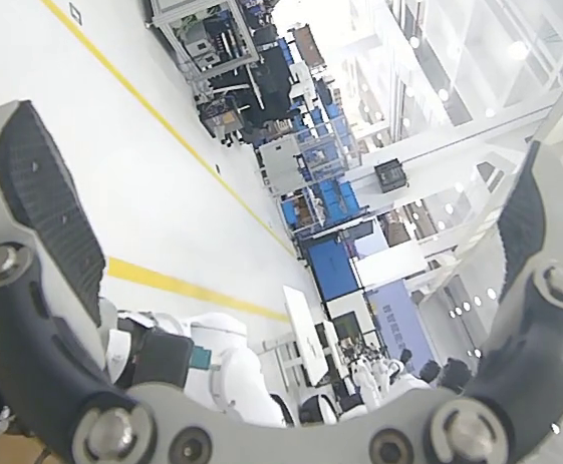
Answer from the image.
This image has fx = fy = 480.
pixel 472,81 z-depth	8.52 metres
depth of pixel 19,88	2.05 metres
shallower of pixel 471,28 and pixel 433,94	pixel 471,28
pixel 309,31 depth estimate	8.34 metres
pixel 199,97 vs pixel 76,67 closest	pixel 76,67
straight-line distance pixel 471,28 to pixel 199,97	5.21 metres
3D distance between pixel 76,67 and pixel 309,31	6.51 metres
